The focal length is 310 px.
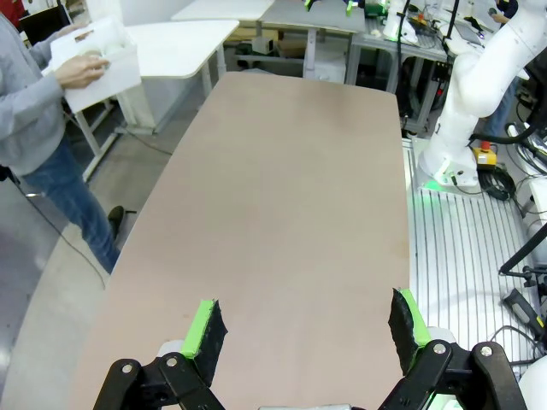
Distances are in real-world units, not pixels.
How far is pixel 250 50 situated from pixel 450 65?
5.457ft

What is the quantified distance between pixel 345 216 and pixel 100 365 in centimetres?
59.2

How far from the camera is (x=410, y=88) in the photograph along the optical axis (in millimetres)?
2302

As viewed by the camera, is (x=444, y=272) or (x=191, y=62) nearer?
(x=444, y=272)

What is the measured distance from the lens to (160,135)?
2228 mm

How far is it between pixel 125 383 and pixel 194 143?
785 millimetres

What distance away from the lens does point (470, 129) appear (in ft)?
2.486

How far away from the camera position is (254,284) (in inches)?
22.74

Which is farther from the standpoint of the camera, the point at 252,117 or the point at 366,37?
the point at 366,37

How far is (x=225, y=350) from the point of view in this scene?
0.502m

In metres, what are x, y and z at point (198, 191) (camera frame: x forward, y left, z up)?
(0.710, 0.177, 0.044)

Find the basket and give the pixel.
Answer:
(108, 74)

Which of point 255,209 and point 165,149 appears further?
point 165,149

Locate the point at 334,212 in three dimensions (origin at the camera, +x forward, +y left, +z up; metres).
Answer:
(0.674, -0.132, -0.004)

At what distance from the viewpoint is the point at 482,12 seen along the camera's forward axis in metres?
2.119

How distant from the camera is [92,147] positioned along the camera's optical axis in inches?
79.13

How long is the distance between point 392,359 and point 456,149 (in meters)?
0.667

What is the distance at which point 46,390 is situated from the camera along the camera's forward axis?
111.5cm
